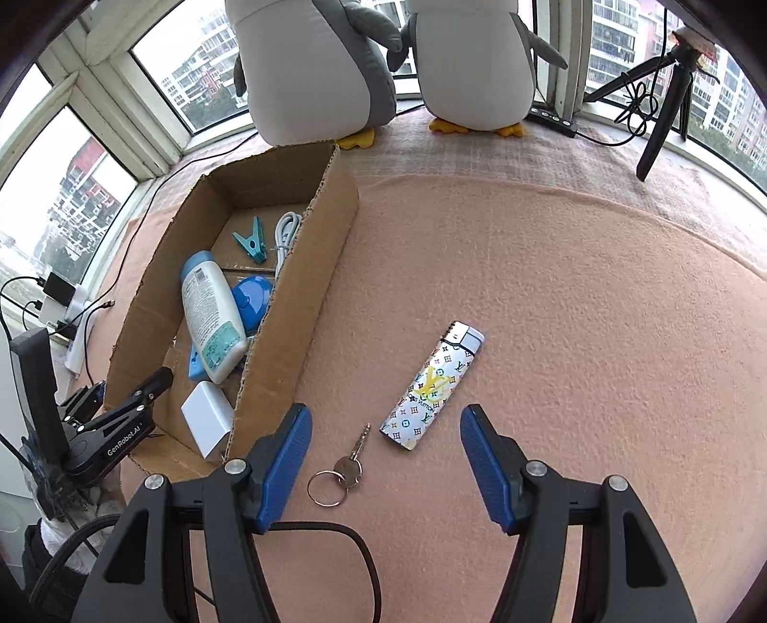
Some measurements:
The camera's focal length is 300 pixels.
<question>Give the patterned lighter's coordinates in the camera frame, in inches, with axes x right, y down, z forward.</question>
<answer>0.7, 1.8, 6.5</answer>
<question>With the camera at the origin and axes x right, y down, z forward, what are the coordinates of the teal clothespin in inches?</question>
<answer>-4.6, -2.9, 9.3</answer>
